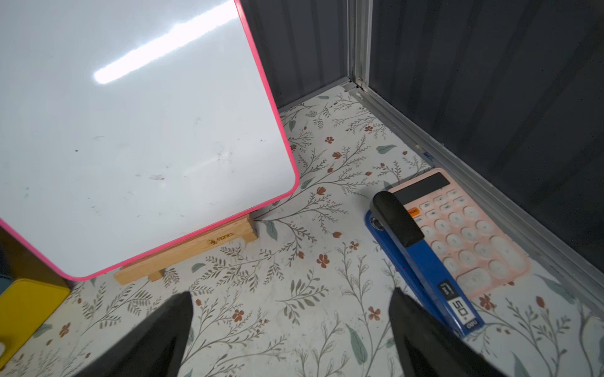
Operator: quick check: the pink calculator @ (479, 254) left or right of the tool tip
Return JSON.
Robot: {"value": "right"}
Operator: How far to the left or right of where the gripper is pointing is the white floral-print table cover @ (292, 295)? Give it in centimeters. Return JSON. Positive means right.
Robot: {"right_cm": -0.2}
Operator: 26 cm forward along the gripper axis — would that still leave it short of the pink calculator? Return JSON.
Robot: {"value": false}
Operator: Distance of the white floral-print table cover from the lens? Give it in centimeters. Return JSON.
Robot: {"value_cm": 27.2}
